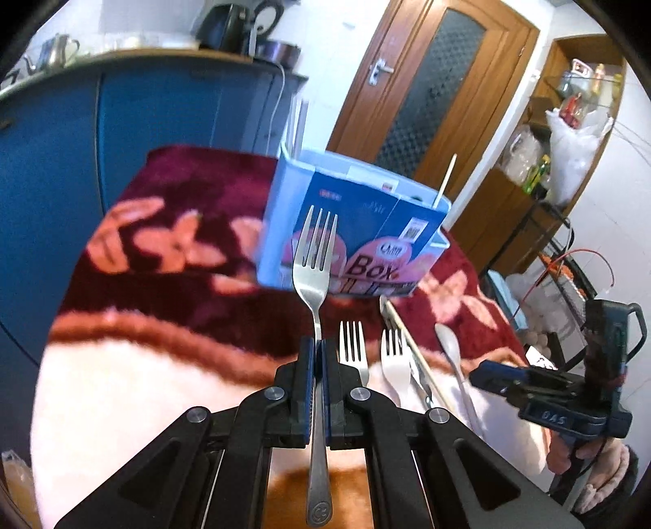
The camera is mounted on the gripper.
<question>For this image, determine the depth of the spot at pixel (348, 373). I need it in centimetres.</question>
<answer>About 9.6 centimetres.</answer>
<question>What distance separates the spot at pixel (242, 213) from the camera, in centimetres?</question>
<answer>About 29.0 centimetres.</answer>
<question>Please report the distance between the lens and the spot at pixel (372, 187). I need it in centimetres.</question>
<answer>About 16.5 centimetres.</answer>
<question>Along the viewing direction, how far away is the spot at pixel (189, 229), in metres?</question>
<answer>About 0.239 metres.</answer>
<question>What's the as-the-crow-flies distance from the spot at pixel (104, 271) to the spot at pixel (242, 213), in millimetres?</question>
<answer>About 176 millimetres.</answer>
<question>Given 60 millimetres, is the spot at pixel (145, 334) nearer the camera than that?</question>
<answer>No.</answer>
